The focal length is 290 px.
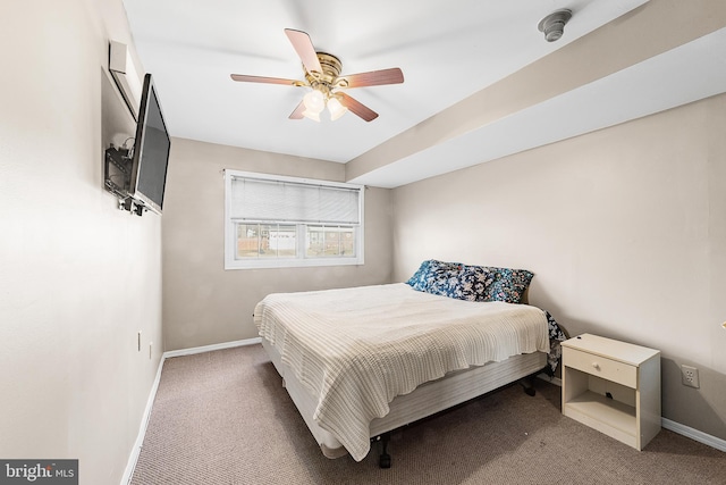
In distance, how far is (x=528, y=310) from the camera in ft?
7.75

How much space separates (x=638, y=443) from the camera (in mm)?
1729

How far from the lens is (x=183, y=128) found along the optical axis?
118 inches

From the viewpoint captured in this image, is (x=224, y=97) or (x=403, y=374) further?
(x=224, y=97)

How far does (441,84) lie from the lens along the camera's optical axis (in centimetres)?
218

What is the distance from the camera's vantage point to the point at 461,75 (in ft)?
6.78

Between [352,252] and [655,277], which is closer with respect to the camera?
[655,277]

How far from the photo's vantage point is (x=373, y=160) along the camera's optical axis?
3.59m

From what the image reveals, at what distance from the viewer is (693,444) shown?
1775 mm

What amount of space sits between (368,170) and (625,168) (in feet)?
8.18

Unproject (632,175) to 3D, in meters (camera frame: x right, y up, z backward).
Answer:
(1.99, 0.50, -2.12)

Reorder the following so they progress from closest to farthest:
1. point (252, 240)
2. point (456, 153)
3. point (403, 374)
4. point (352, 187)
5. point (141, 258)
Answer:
1. point (403, 374)
2. point (141, 258)
3. point (456, 153)
4. point (252, 240)
5. point (352, 187)

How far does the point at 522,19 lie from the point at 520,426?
8.25ft

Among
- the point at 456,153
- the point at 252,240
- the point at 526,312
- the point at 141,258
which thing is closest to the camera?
the point at 141,258

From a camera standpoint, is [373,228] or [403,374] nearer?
[403,374]

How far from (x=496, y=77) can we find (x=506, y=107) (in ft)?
0.76

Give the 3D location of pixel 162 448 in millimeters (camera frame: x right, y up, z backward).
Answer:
(-1231, -1263, -1759)

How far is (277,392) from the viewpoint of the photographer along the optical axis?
2420 millimetres

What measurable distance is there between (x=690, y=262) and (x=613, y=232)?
45 centimetres

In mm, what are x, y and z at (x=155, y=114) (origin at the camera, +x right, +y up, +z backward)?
(-1027, 636, -1419)

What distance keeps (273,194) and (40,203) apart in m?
3.11

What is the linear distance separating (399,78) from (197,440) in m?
2.58

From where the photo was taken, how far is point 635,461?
1.64 metres
